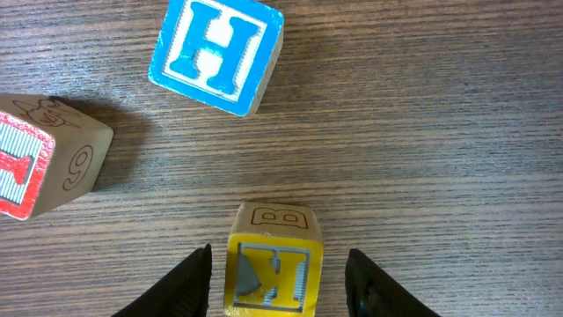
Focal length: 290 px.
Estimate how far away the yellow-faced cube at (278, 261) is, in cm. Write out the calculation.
True size ≈ 3.0 cm
Edges: (227, 258), (321, 264)
Apparent size = √((321 - 227)² + (264 - 258)²) = 94 px
Depth = focal length · true size / apparent size = 290 · 3.0 / 94 = 9.3 cm
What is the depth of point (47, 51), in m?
0.110
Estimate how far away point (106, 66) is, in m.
0.110
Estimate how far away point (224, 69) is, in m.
0.082
